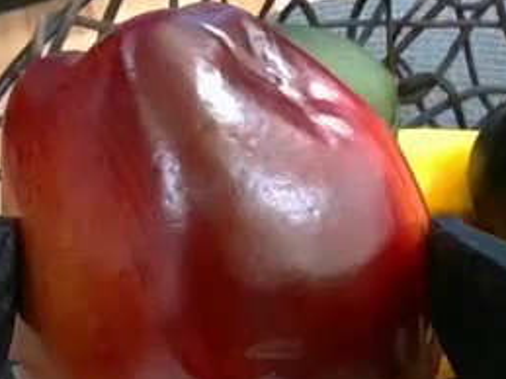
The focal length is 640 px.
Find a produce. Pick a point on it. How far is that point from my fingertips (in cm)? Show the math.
Where the fingertips would meet: pixel (239, 252), depth ≈ 10.9 cm
Produce: pixel (227, 350), depth ≈ 8.6 cm
Forward = object depth - fingertip depth = 8.6 - 10.9 = -2.3 cm
Right of the fingertips ≈ -0.4 cm
Down from the fingertips ≈ 1.0 cm
Distance = √(forward² + right² + down²) = √((-2.3)² + (-0.4)² + 1.0²) = 2.5 cm
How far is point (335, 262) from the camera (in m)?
0.089
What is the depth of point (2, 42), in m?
0.340
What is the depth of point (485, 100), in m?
0.261
